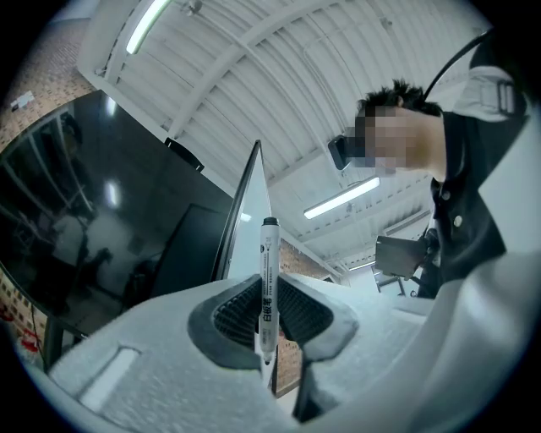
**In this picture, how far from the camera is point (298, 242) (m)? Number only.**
3.05

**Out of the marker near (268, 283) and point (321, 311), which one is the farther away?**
marker near (268, 283)

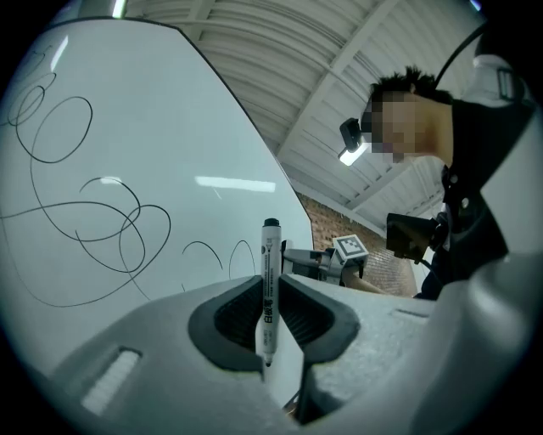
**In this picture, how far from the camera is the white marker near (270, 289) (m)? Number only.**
0.10

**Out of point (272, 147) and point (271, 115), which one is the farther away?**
point (272, 147)

